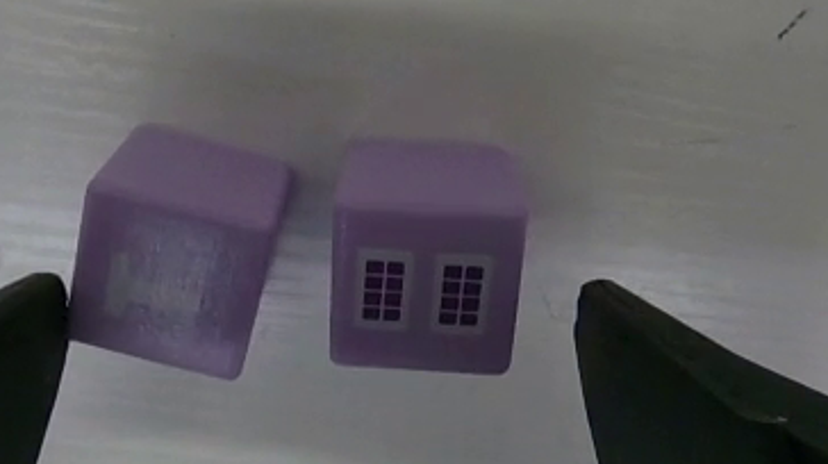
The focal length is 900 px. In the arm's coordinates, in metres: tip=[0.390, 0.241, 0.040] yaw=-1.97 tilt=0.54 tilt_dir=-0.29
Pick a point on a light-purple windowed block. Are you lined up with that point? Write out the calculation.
Light-purple windowed block: at (183, 210)
Going straight down, the gripper lands at: (317, 296)
Error right in the picture ≈ -0.019 m
Error up in the picture ≈ 0.018 m
Picture right, in the arm's axes = (cos(yaw), sin(yaw)) = (cos(-1.97), sin(-1.97)) = (-0.389, -0.921)
Picture up, in the arm's axes = (-sin(yaw), cos(yaw)) = (0.921, -0.389)
Move = error right × picture right + error up × picture up = -0.019 × (-0.389, -0.921) + 0.018 × (0.921, -0.389) = (0.024, 0.010) m
New position = tip + move = (0.390, 0.241) + (0.024, 0.010) = (0.414, 0.251) m
Distance to move = √(0.024² + 0.010²) = 0.026 m
Lined up (within 0.02 m)? 0.026 ≥ 0.02, so no
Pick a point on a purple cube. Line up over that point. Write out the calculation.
Purple cube: at (431, 224)
Going straight down, the gripper lands at: (317, 296)
Error right in the picture ≈ 0.018 m
Error up in the picture ≈ 0.016 m
Picture right, in the arm's axes = (cos(yaw), sin(yaw)) = (cos(-1.97), sin(-1.97)) = (-0.389, -0.921)
Picture up, in the arm's axes = (-sin(yaw), cos(yaw)) = (0.921, -0.389)
Move = error right × picture right + error up × picture up = 0.018 × (-0.389, -0.921) + 0.016 × (0.921, -0.389) = (0.008, -0.023) m
New position = tip + move = (0.390, 0.241) + (0.008, -0.023) = (0.398, 0.218) m
Distance to move = √(0.008² + (-0.023)²) = 0.024 m
Lined up already (within 0.02 m)? 0.024 ≥ 0.02, so no
